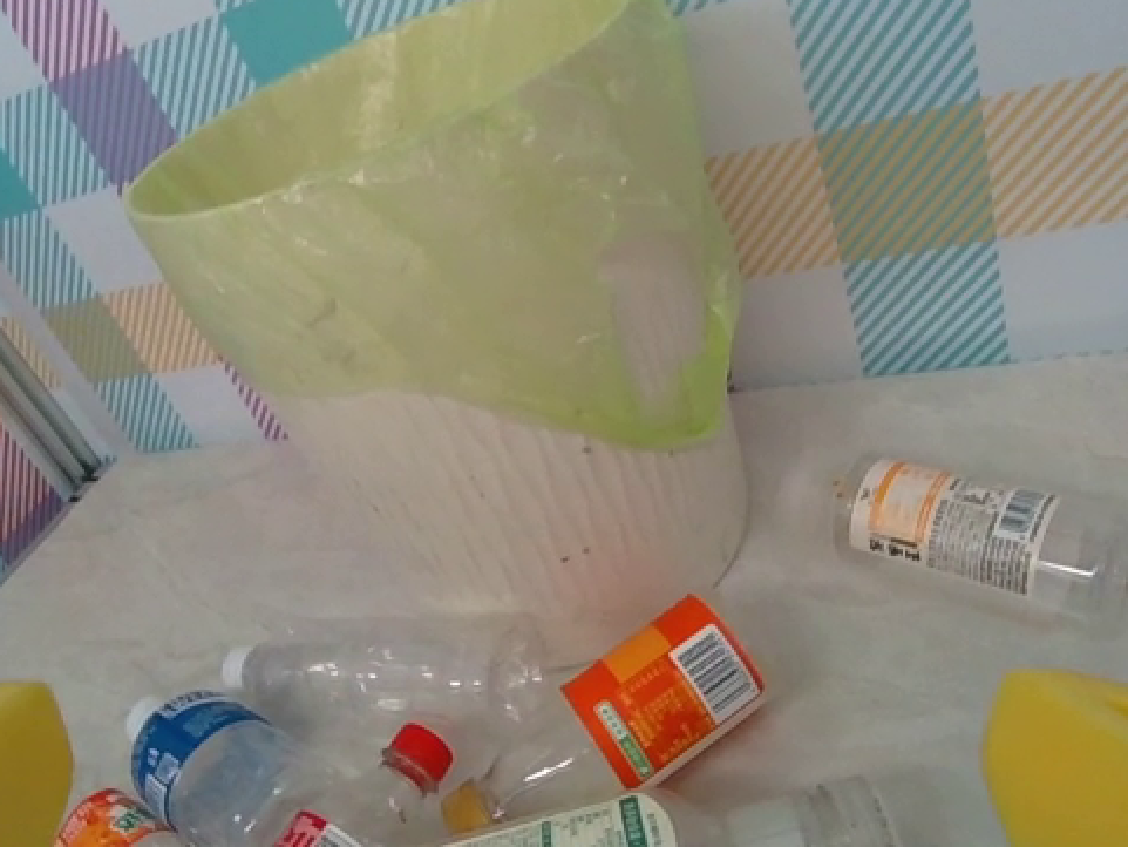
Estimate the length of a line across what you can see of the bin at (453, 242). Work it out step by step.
Real size ≈ 22.0 cm
Edges: (301, 445), (714, 202)
Size in pixels = √((714 - 301)² + (445 - 202)²) = 479 px
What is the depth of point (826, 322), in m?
0.604
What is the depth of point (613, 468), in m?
0.426
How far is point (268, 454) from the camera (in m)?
0.813
